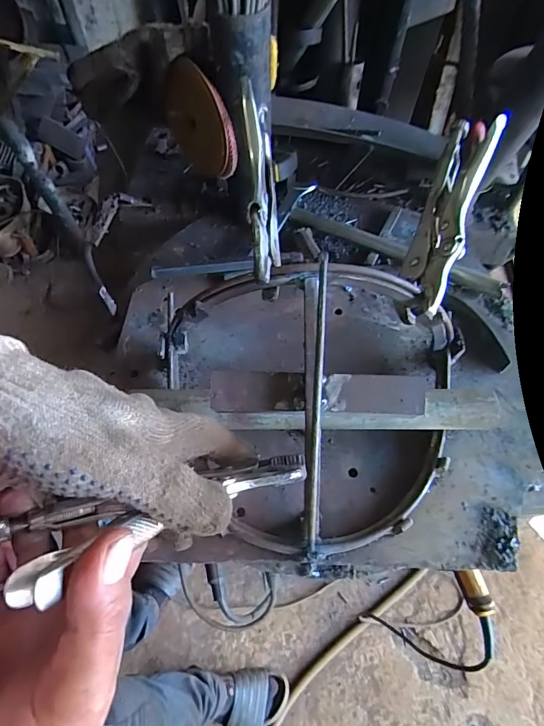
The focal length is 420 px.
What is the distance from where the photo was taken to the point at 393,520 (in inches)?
12.72

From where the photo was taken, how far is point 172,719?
2.360ft

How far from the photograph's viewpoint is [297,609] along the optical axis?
103.5cm

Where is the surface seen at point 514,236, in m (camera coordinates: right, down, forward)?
(0.315, -0.164, 0.551)

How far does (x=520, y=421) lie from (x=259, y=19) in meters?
0.400

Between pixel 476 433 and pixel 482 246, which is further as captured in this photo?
pixel 482 246

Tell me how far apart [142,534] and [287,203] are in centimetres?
43.4

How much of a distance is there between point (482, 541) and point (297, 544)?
14.4 centimetres

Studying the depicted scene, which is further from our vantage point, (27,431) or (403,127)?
(403,127)

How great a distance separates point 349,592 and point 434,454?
0.879 metres

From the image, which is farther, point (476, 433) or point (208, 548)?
point (476, 433)

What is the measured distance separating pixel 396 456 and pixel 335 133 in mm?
367

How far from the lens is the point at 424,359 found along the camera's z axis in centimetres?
40.6

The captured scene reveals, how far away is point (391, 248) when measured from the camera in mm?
462

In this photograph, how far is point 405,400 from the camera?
0.284 meters

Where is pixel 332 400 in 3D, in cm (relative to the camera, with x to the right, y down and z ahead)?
(4.0, 2.5, 28.3)

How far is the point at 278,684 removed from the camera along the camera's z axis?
0.955 m

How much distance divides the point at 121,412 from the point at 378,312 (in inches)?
11.97

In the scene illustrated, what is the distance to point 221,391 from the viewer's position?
11.11 inches

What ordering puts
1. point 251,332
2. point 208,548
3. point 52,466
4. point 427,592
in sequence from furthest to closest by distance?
point 427,592, point 251,332, point 208,548, point 52,466

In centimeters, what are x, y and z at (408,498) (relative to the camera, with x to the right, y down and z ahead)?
(10.8, 10.7, 33.6)

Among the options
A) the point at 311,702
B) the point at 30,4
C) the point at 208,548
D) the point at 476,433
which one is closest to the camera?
the point at 208,548

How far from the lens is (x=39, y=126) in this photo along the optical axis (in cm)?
149.6
